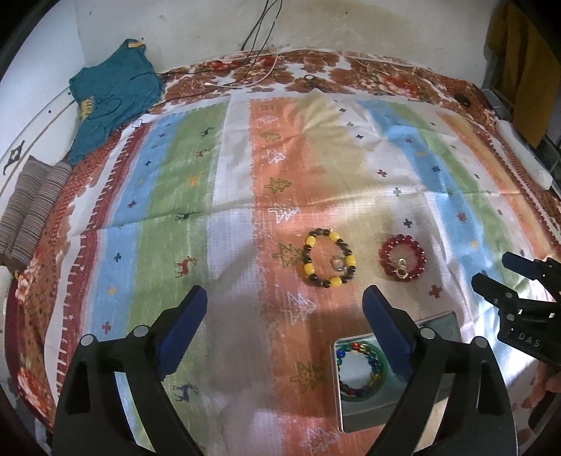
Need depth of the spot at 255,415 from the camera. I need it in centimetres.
16.1 centimetres
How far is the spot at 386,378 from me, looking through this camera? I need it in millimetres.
177 millimetres
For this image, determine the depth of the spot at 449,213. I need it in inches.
12.2 inches
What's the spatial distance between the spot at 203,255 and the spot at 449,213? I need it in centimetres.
41.7 centimetres
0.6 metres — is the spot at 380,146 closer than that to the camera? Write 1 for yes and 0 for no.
1
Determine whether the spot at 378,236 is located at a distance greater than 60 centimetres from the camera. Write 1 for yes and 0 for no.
0
